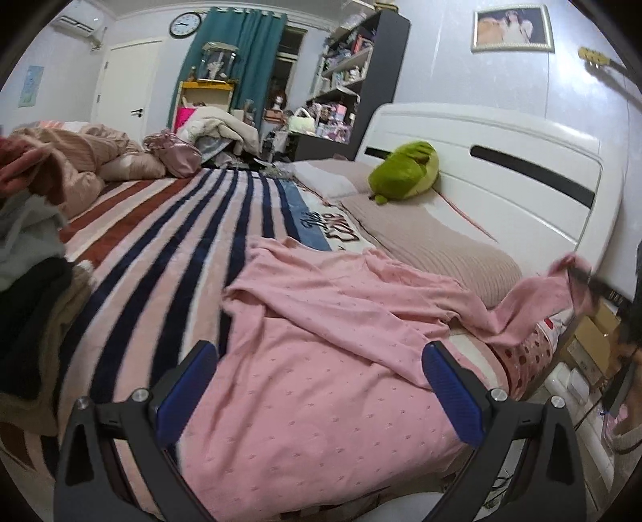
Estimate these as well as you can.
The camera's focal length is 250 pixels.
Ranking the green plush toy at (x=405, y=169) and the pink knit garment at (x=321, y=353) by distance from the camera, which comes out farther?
the green plush toy

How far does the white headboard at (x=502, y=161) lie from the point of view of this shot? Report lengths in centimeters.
approximately 62.1 cm

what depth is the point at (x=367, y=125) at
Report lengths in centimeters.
approximately 145.9 cm

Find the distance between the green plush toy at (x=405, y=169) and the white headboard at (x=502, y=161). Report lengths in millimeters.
approximately 373 mm

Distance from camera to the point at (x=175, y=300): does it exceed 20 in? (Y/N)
N

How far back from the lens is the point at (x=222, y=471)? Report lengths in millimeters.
approximately 139 mm

